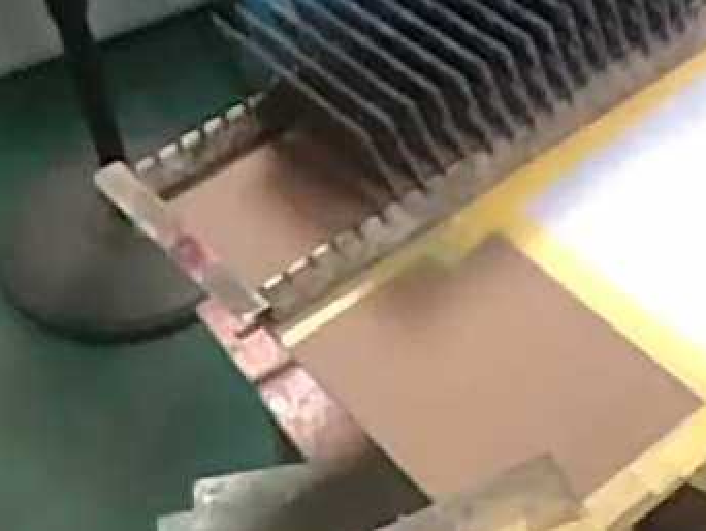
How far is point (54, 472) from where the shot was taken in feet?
5.822

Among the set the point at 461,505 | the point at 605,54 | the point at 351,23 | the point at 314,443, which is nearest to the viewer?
the point at 461,505

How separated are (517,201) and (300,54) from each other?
18.8cm

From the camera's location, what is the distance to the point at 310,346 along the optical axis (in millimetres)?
819

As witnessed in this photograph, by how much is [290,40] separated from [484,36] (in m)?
0.128

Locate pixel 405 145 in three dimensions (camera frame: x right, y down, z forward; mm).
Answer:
(35, -80, 869)

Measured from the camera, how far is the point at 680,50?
3.237 feet

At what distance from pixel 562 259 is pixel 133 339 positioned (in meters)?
1.016

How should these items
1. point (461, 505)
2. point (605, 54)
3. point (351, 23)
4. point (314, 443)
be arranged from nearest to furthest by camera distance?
point (461, 505), point (351, 23), point (605, 54), point (314, 443)

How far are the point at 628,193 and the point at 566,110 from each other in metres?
0.101

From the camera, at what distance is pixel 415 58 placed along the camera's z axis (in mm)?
832

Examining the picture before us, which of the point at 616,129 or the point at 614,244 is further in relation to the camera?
the point at 616,129

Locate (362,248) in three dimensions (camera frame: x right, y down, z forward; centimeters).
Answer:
(0.6, -1.1, 85.0)

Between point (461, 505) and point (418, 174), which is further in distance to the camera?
point (418, 174)

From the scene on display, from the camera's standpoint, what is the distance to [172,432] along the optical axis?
180.7 cm

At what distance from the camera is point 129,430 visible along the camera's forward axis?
1.789 meters

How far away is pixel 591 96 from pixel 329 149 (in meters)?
0.199

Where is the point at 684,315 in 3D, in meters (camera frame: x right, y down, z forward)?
(0.222, 0.033, 0.858)

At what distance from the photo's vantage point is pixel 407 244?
86.1 cm

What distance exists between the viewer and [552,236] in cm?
84.6

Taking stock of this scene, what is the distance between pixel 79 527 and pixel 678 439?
1267 millimetres

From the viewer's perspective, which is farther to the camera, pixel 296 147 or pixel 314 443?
pixel 314 443

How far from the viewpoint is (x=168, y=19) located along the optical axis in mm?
2304
